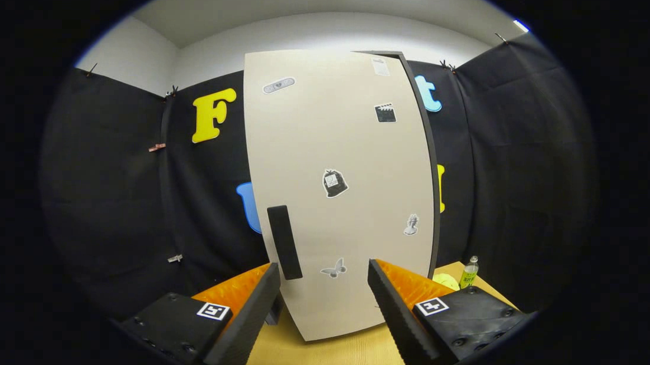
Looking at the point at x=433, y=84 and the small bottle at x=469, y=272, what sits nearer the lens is the small bottle at x=469, y=272.
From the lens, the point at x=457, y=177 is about 94 cm away.
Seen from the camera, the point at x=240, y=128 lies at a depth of 80 cm.
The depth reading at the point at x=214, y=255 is 80 cm.
